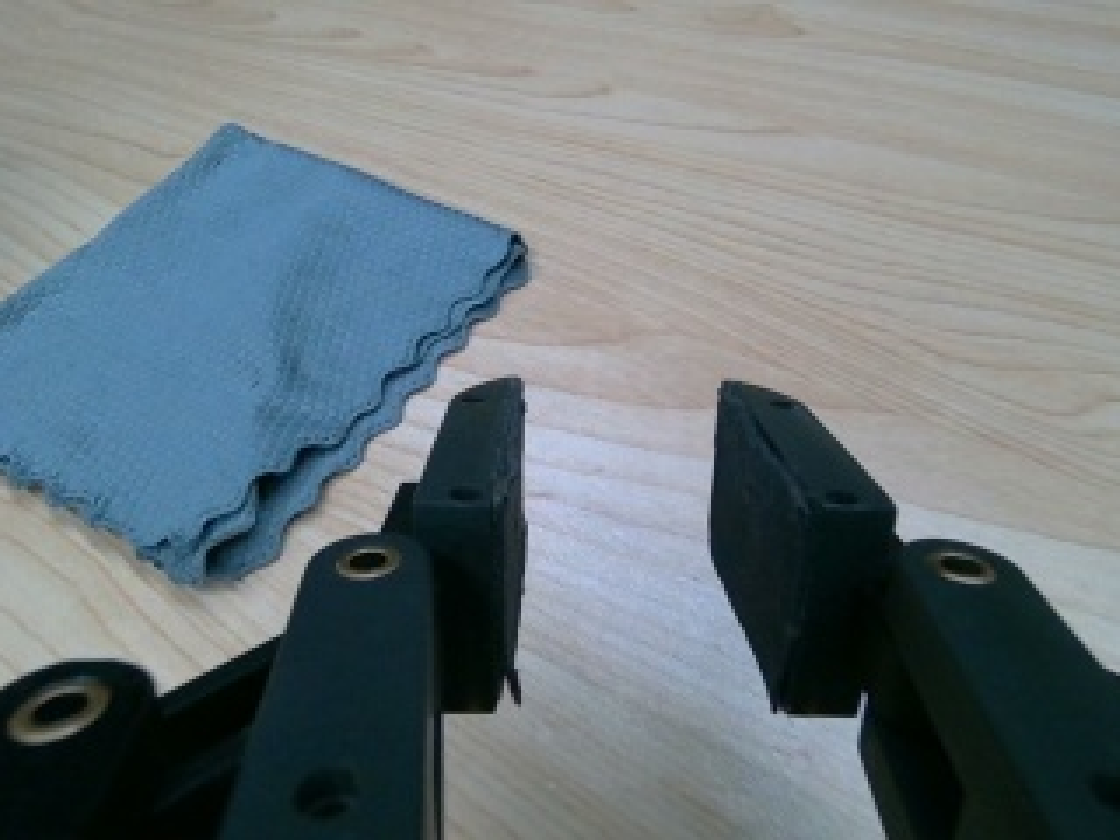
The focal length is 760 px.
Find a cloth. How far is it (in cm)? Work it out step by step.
Location: (215, 348)
Opposite edges: (49, 499), (348, 170)
Size in pixels = √((348 - 49)² + (499 - 170)²) = 445 px
Real size ≈ 12.6 cm
Distance from the camera = focal length · real size / size in pixels = 760 · 12.6 / 445 = 21.5 cm
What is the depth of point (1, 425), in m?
0.190
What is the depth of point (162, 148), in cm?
26.9
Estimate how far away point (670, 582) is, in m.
0.148
